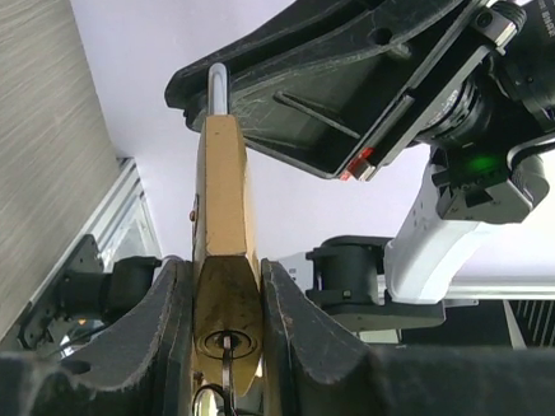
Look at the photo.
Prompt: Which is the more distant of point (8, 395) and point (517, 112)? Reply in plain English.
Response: I think point (517, 112).

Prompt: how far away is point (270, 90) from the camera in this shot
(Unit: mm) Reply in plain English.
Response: 190 millimeters from the camera.

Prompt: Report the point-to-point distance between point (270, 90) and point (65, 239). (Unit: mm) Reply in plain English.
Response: roughly 558 millimeters

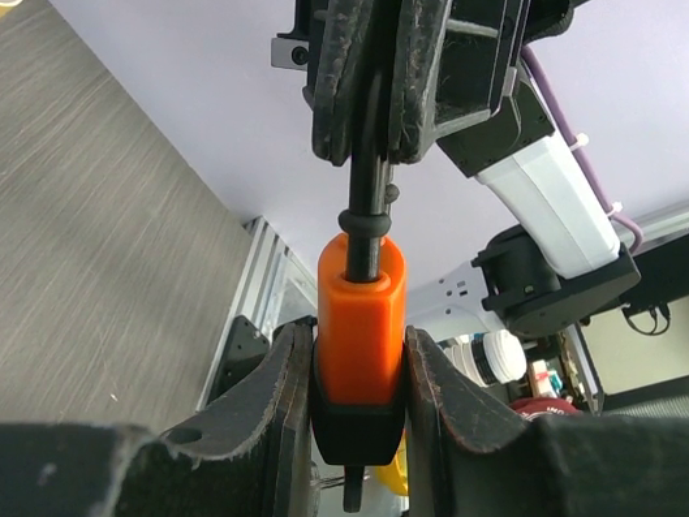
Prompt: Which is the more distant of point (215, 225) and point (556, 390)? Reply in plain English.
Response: I think point (556, 390).

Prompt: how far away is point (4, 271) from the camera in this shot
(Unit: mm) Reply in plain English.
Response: 441 millimeters from the camera.

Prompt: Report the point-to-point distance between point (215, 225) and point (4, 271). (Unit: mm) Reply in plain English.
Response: roughly 317 millimeters

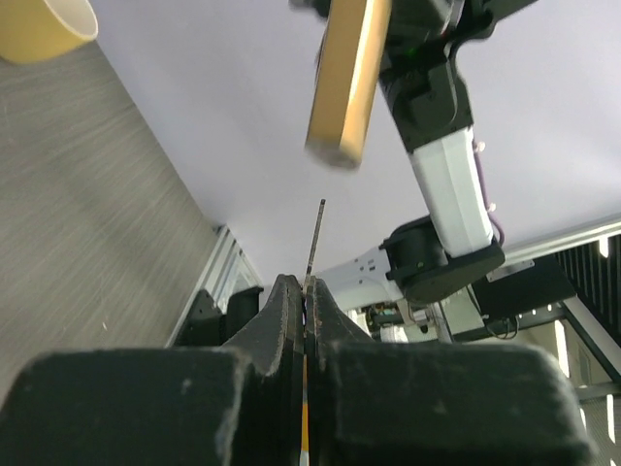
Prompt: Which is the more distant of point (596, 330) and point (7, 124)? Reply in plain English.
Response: I think point (596, 330).

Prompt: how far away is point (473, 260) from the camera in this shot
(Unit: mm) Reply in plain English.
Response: 439 millimeters from the camera.

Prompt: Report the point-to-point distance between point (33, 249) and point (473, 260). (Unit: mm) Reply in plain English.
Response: roughly 486 millimeters

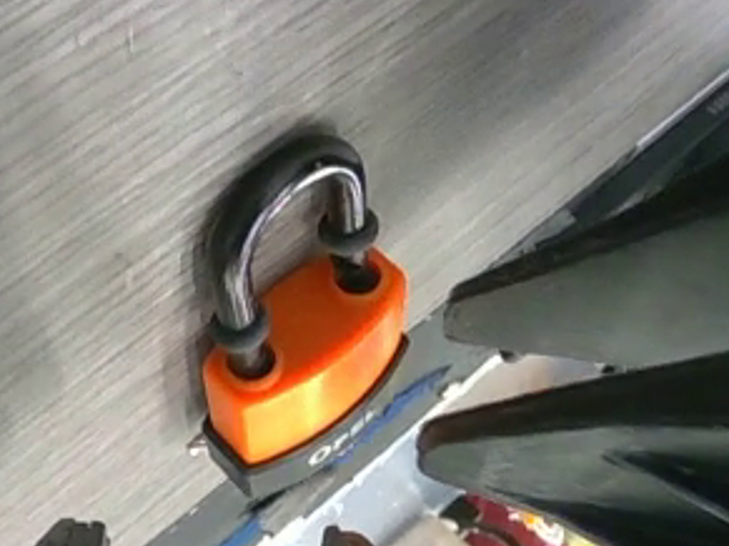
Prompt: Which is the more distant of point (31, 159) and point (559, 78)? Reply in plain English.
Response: I think point (559, 78).

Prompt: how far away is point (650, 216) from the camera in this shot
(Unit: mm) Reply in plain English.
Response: 189 millimeters from the camera.

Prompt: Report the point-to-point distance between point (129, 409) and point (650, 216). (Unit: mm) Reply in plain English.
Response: roughly 101 millimeters

